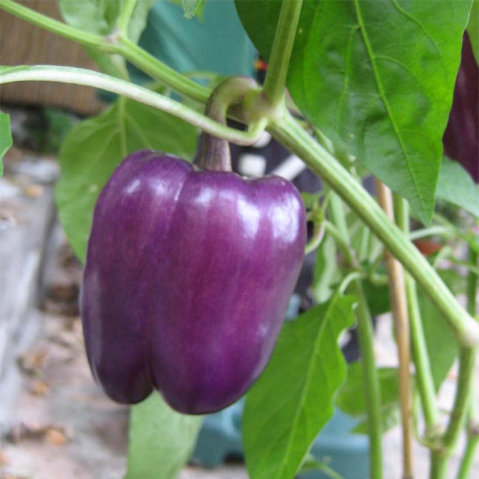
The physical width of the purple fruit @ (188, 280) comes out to 9 centimeters.
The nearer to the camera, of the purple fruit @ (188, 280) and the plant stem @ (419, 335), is the purple fruit.
